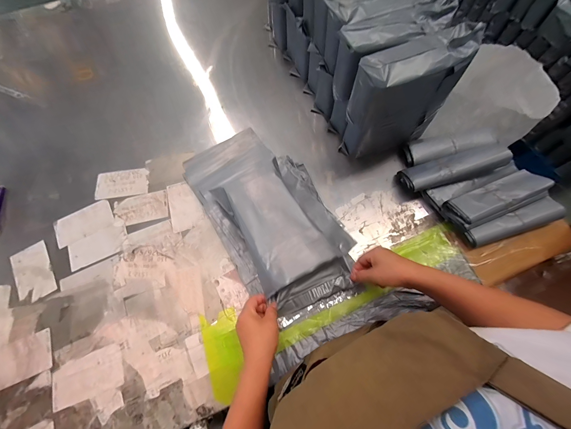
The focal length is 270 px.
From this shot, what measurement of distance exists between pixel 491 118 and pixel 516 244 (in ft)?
1.204

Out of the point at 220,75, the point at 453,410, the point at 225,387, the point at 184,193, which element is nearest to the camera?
the point at 453,410

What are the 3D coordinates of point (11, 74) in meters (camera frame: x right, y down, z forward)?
(-0.800, -0.407, 0.775)

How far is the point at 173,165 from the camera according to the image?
65.6cm

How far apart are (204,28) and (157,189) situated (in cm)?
56.0

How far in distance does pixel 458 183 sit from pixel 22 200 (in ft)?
3.246

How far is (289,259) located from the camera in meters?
0.476

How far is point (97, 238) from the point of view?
1.921ft

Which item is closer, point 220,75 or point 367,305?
point 367,305

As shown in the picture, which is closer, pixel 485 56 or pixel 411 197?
pixel 411 197

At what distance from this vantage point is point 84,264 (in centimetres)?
56.5

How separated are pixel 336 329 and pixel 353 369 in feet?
0.808

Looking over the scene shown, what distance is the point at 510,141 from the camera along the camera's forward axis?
0.719 meters

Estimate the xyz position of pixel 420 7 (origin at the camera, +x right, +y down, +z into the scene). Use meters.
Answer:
(0.254, -0.390, 0.500)

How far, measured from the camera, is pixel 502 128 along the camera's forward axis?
2.309ft

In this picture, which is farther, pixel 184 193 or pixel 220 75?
pixel 220 75

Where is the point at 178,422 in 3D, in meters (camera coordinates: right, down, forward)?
(-0.186, 0.358, 0.459)

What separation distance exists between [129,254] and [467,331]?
601 millimetres

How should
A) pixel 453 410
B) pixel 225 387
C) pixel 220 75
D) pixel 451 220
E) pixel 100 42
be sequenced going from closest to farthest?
pixel 453 410, pixel 225 387, pixel 451 220, pixel 220 75, pixel 100 42

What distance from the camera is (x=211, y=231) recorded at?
58.6 centimetres

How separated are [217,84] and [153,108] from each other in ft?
0.601

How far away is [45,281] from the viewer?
0.554m

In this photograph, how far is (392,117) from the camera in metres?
0.547
